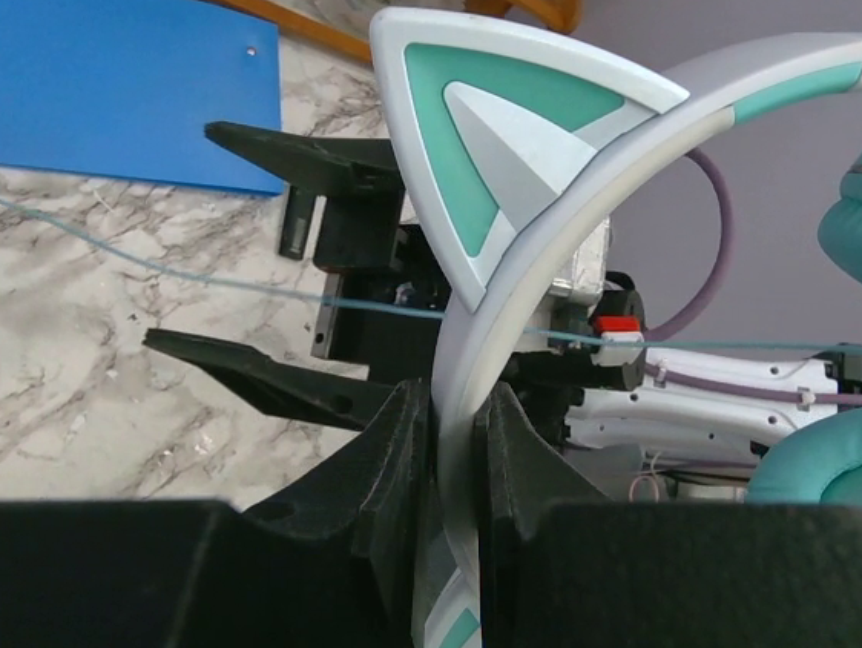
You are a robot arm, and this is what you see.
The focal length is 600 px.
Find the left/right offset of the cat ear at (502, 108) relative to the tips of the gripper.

right by 1.0 centimeters

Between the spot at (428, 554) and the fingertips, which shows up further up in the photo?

the fingertips

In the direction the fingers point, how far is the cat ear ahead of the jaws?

about 1.8 centimeters

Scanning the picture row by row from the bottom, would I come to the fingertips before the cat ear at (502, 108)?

yes

